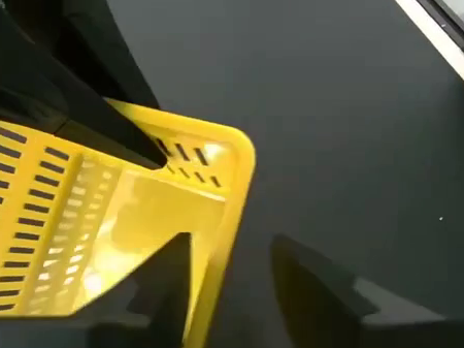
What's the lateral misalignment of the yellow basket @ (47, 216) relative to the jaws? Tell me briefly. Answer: About 0.088 meters left, I think.
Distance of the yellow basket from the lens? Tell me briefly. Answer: About 0.166 meters from the camera.
